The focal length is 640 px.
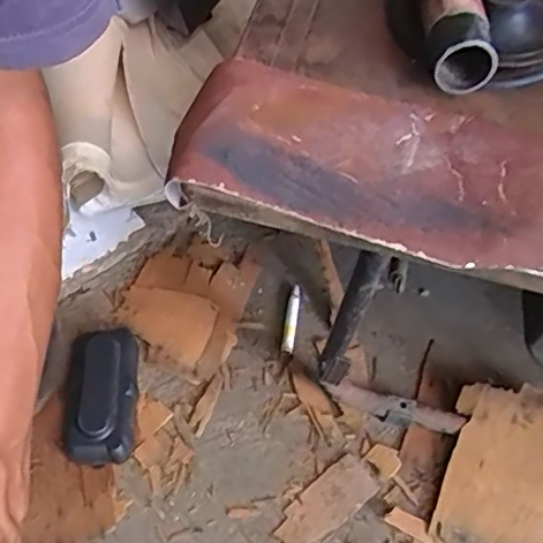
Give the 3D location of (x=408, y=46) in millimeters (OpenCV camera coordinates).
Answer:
(80, -132, 388)

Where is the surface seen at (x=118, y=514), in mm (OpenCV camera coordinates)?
(-109, 174, 450)

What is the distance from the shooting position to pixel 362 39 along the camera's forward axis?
39.3cm

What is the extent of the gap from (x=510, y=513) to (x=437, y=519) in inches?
2.10

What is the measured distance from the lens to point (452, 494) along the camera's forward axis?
487mm

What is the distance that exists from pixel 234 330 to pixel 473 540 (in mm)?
238

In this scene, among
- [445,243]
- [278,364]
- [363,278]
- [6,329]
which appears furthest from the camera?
[278,364]

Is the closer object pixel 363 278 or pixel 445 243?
pixel 445 243

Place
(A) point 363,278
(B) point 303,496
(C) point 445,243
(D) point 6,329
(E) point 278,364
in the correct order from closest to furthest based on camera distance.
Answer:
(C) point 445,243 < (D) point 6,329 < (A) point 363,278 < (B) point 303,496 < (E) point 278,364

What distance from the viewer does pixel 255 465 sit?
1.604 ft

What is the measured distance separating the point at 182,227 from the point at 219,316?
0.10 meters

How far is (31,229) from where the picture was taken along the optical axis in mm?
347

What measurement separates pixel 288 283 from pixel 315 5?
0.25m

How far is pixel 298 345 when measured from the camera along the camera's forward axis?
551 mm

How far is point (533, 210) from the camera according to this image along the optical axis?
1.054 ft

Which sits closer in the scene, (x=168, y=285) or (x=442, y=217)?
(x=442, y=217)

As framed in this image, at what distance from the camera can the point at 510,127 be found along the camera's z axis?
14.06 inches

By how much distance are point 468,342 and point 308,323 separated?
137 mm

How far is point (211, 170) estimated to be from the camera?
0.32 meters

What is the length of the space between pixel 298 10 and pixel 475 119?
0.13 m

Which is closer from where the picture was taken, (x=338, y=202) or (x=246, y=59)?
(x=338, y=202)

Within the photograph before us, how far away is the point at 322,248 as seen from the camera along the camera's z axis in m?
0.56

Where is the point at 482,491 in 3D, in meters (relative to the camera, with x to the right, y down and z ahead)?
(0.155, 0.163, 0.487)
